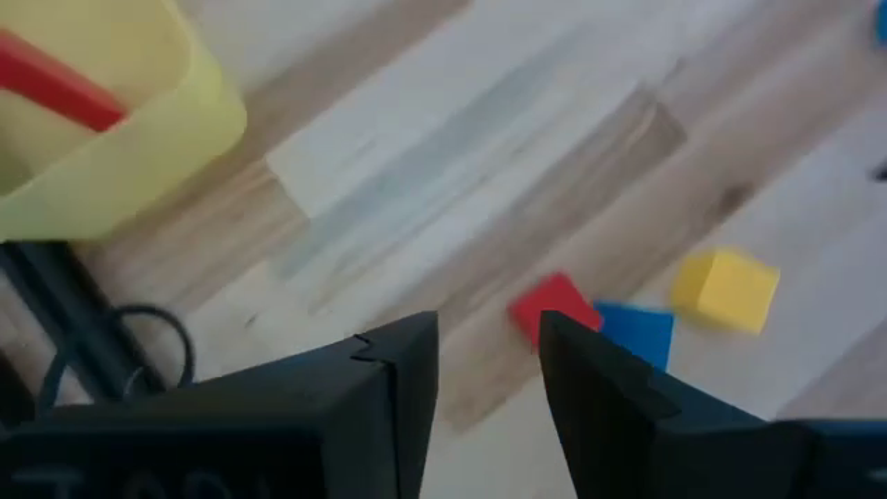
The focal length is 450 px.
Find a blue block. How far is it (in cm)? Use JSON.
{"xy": [639, 327], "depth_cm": 21.1}
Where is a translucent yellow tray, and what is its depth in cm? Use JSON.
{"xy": [85, 178], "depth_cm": 17.9}
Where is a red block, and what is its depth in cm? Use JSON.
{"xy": [556, 295], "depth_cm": 21.0}
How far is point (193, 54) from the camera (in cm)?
17.1
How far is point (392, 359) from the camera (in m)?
0.076
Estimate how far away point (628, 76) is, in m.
0.240
